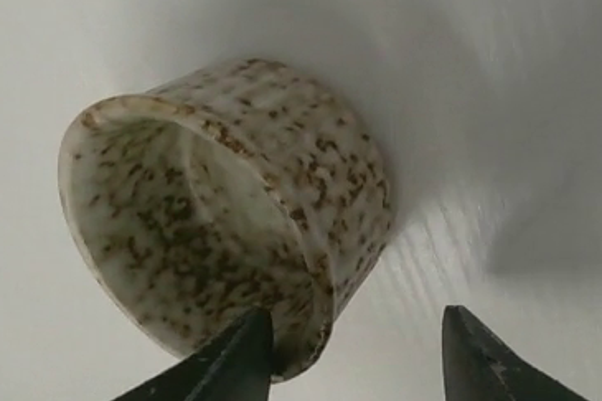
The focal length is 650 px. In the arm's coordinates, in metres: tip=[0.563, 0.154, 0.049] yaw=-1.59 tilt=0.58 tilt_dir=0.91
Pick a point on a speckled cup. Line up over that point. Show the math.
Speckled cup: at (233, 195)
Spot straight below the gripper: (395, 267)
Offset right in the picture ≈ -0.038 m
Offset up in the picture ≈ 0.017 m
Picture right, in the arm's axes = (cos(yaw), sin(yaw)) = (cos(-1.59), sin(-1.59)) = (-0.019, -1.000)
Picture up, in the arm's axes = (-sin(yaw), cos(yaw)) = (1.000, -0.019)
Move = offset right × picture right + offset up × picture up = -0.038 × (-0.019, -1.000) + 0.017 × (1.000, -0.019) = (0.018, 0.038) m
Target = tip + move = (0.563, 0.154) + (0.018, 0.038) = (0.581, 0.192) m
Distance to move = √(0.018² + 0.038²) = 0.042 m
Lined up to begin with (within 0.02 m)? 0.042 ≥ 0.02, so no
